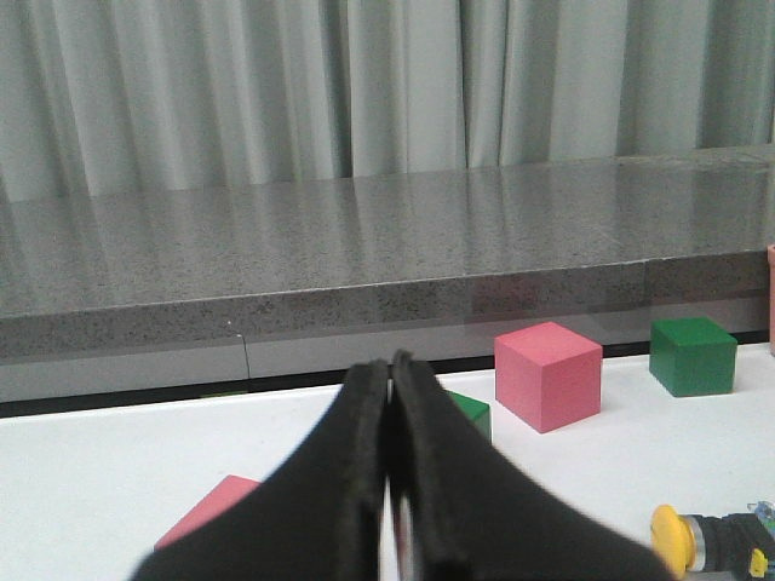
In this image, the depth of the green cube near 693,351 is roughly 0.485 m.
For the pink cube near 547,366, the width is 0.082 m.
The range from the camera to the pink cube near 547,366 is 0.447 m.
